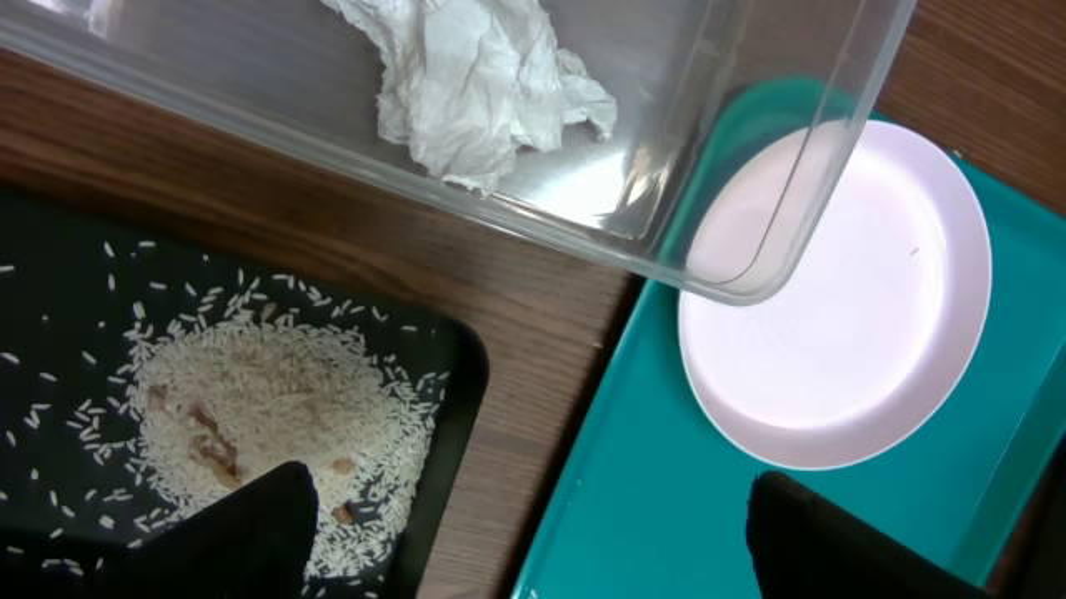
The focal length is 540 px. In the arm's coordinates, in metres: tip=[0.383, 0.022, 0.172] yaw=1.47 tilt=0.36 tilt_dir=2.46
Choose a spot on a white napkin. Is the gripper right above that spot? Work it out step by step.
White napkin: at (483, 94)
Spot straight below the gripper: (458, 313)
Gap right in the picture ≈ 0.007 m
Gap up in the picture ≈ 0.095 m
Picture right, in the arm's axes = (cos(yaw), sin(yaw)) = (cos(1.47), sin(1.47)) = (0.101, 0.995)
Picture up, in the arm's axes = (-sin(yaw), cos(yaw)) = (-0.995, 0.101)
Move = gap right * picture right + gap up * picture up = 0.007 * (0.101, 0.995) + 0.095 * (-0.995, 0.101) = (-0.094, 0.017) m
Target = tip + move = (0.383, 0.022) + (-0.094, 0.017) = (0.289, 0.039) m
Distance to move = sqrt((-0.094)^2 + 0.017^2) = 0.096 m
Lined up (within 0.02 m)? 0.096 >= 0.02, so no
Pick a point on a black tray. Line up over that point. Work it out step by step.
Black tray: at (54, 288)
Spot straight below the gripper: (458, 313)
Gap right in the picture ≈ -0.170 m
Gap up in the picture ≈ 0.015 m
Picture right, in the arm's axes = (cos(yaw), sin(yaw)) = (cos(1.47), sin(1.47)) = (0.101, 0.995)
Picture up, in the arm's axes = (-sin(yaw), cos(yaw)) = (-0.995, 0.101)
Move = gap right * picture right + gap up * picture up = -0.170 * (0.101, 0.995) + 0.015 * (-0.995, 0.101) = (-0.032, -0.168) m
Target = tip + move = (0.383, 0.022) + (-0.032, -0.168) = (0.351, -0.146) m
Distance to move = sqrt((-0.032)^2 + (-0.168)^2) = 0.171 m
Lined up already (within 0.02 m)? 0.171 >= 0.02, so no
